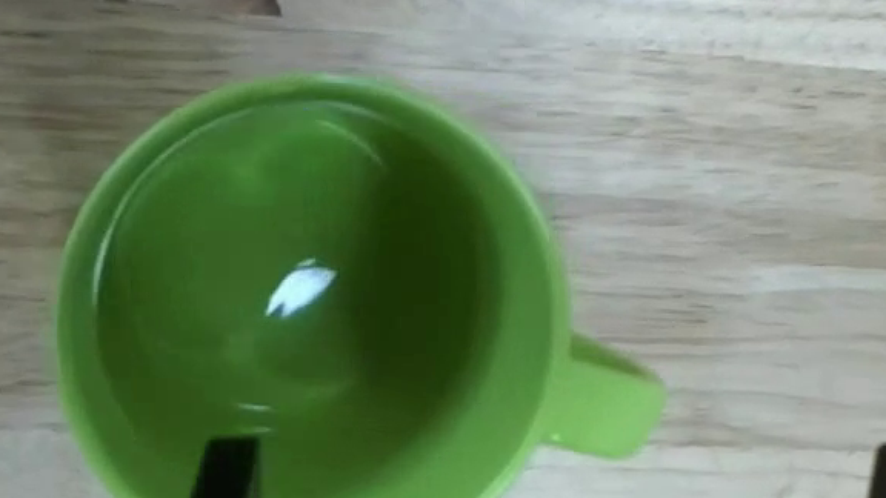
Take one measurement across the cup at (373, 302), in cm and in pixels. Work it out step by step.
Real span ≈ 8.4 cm
Edges: (107, 486), (532, 194)
Span in the image = sqrt((532 - 107)^2 + (486 - 194)^2) = 516 px
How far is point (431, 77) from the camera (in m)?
0.273
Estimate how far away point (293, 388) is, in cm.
27.2
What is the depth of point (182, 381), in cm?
26.2
